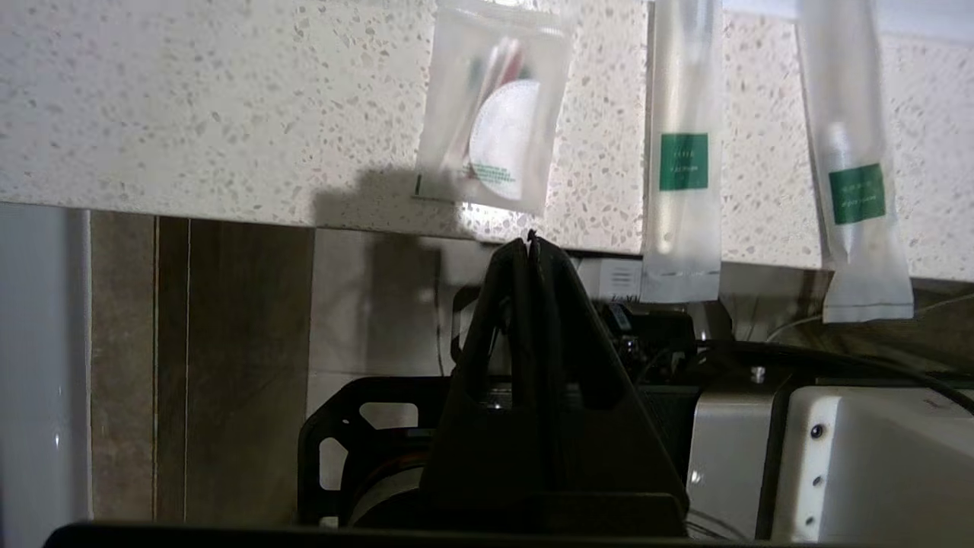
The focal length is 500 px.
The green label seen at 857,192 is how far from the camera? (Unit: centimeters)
25.3 cm
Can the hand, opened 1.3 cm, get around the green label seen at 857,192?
No
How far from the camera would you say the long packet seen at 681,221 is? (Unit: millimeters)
258 mm
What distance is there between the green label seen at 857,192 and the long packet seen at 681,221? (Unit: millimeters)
91 mm
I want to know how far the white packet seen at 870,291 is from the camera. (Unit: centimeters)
26.4 cm
